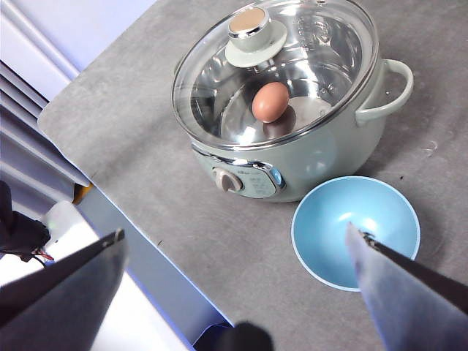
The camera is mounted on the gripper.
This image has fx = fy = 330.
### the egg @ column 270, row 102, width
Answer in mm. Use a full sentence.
The estimated width of the egg @ column 270, row 102 is 41 millimetres.

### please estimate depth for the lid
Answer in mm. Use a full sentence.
Measured from the camera, the lid is 373 millimetres away.

